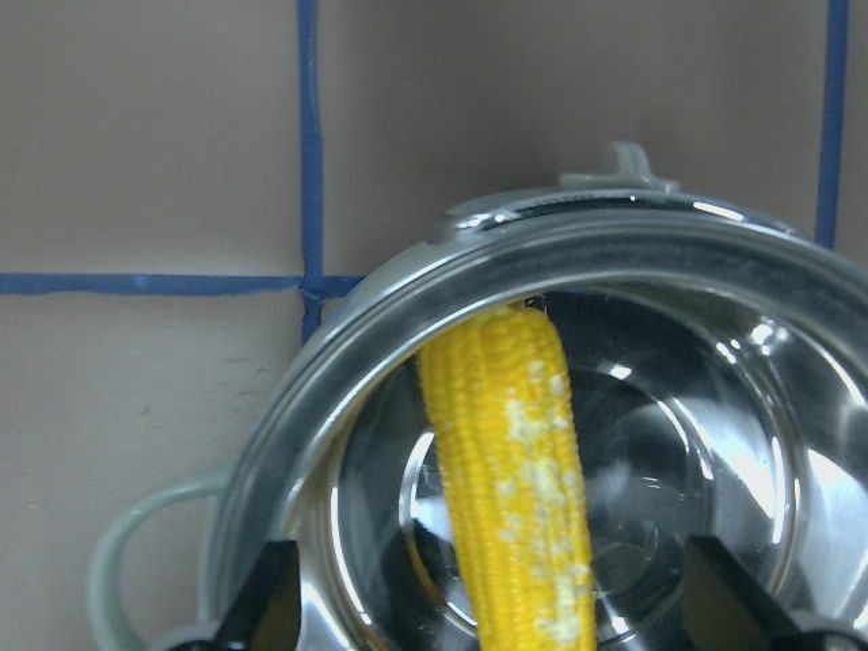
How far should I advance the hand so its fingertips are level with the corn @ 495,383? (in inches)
1.8in

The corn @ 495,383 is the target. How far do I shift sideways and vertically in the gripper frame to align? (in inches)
0.2in to the right / 1.4in up

